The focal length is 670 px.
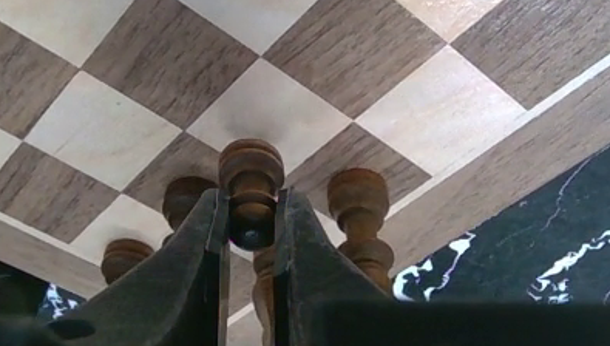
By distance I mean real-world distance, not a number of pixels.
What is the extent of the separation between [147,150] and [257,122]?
31 millimetres

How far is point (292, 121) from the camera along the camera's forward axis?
16.7cm

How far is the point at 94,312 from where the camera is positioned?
0.267ft

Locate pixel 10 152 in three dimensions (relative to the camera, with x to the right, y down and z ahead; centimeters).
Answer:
(-7.8, -0.6, 17.4)

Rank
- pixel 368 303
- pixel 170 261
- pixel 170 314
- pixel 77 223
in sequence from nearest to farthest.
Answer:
pixel 368 303
pixel 170 314
pixel 170 261
pixel 77 223

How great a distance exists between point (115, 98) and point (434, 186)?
0.285 ft

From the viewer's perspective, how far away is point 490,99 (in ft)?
0.53

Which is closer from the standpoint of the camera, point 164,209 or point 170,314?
point 170,314

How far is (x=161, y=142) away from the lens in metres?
0.17

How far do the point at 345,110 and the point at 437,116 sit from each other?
2.3 centimetres

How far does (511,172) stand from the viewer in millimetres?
179

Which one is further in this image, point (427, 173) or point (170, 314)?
point (427, 173)

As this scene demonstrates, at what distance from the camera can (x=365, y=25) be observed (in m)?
0.15

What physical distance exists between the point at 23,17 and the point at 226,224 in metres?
0.07

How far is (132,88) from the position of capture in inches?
6.27

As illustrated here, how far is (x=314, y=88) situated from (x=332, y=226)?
0.05m

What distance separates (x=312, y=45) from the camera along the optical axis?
15.1cm

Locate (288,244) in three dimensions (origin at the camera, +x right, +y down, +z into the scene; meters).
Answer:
(-0.003, 0.011, 0.108)

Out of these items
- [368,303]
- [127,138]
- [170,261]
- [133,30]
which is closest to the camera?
[368,303]

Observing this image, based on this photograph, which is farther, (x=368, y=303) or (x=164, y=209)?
(x=164, y=209)

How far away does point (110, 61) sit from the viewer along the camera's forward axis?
0.15 meters

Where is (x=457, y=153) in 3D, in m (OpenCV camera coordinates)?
(0.039, -0.005, 0.174)
